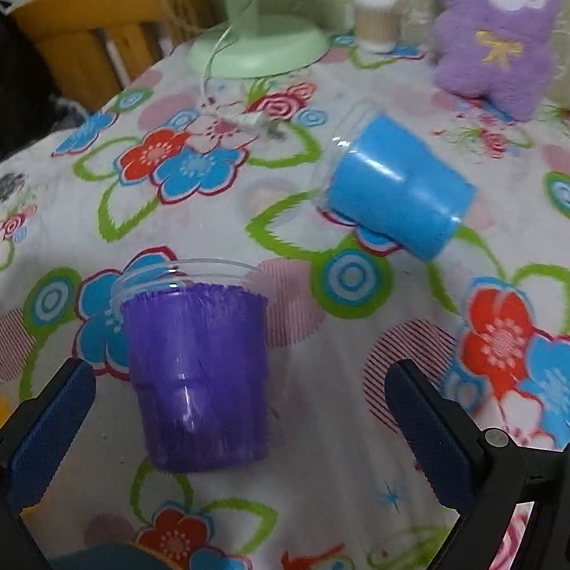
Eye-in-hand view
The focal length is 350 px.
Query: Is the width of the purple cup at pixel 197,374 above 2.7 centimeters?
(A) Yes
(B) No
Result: (A) Yes
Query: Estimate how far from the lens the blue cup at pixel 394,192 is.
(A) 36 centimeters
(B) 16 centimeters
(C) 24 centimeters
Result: (B) 16 centimeters
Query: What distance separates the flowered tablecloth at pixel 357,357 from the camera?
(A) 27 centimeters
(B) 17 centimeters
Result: (B) 17 centimeters
